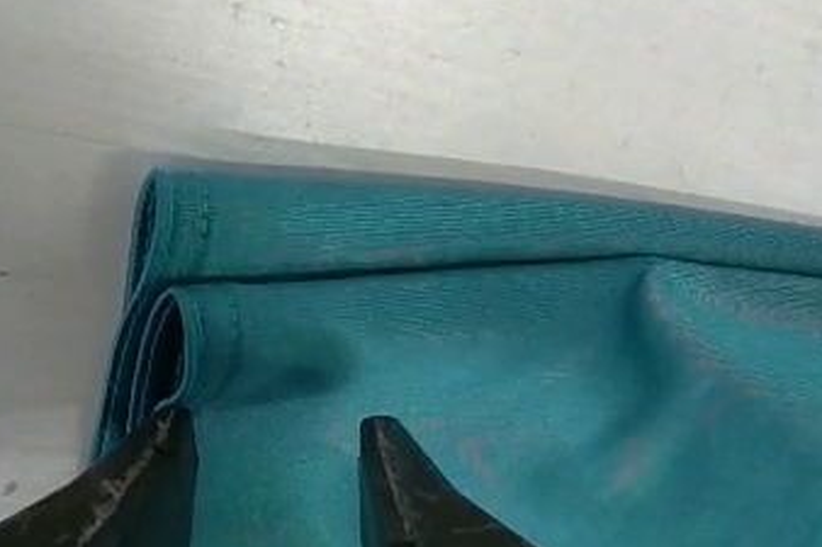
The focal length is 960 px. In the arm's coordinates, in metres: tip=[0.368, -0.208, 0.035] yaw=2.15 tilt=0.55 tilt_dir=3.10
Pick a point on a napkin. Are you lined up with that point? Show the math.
Napkin: at (640, 395)
Going straight down, the gripper lands at: (248, 395)
Gap right in the picture ≈ 0.080 m
Gap up in the picture ≈ -0.014 m
Picture right, in the arm's axes = (cos(yaw), sin(yaw)) = (cos(2.15), sin(2.15)) = (-0.547, 0.837)
Picture up, in the arm's axes = (-sin(yaw), cos(yaw)) = (-0.837, -0.547)
Move = gap right * picture right + gap up * picture up = 0.080 * (-0.547, 0.837) + (-0.014) * (-0.837, -0.547) = (-0.032, 0.075) m
Goal = tip + move = (0.368, -0.208) + (-0.032, 0.075) = (0.336, -0.133) m
Length of the move = sqrt((-0.032)^2 + 0.075^2) = 0.082 m
Lined up (within 0.02 m)? 0.082 >= 0.02, so no
